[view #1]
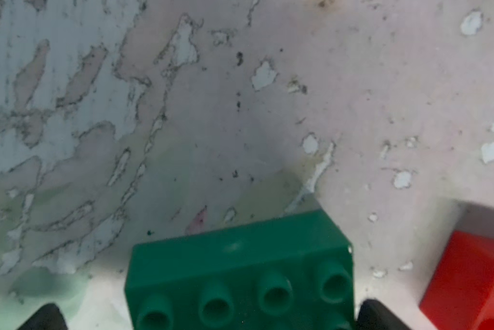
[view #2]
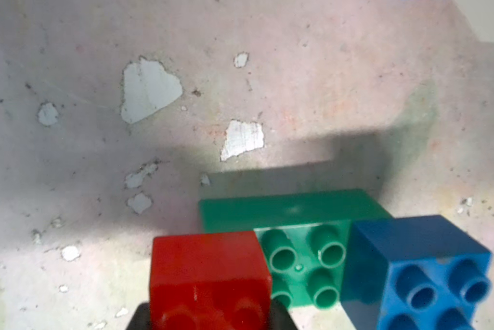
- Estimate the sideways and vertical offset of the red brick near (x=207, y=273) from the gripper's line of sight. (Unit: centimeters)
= 0.1 to the left and 1.9 up
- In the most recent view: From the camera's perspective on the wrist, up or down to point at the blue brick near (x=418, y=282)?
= up
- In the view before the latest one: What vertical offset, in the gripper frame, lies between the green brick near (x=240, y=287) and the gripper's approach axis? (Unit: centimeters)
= 1.3 up
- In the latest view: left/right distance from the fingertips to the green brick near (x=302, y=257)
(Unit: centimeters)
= 3.0 to the right
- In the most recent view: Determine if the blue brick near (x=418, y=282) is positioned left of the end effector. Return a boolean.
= false
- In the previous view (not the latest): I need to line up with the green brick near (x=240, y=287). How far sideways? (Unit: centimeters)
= 0.8 to the right
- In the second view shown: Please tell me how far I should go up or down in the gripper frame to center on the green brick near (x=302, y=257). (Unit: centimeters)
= 0.5 up
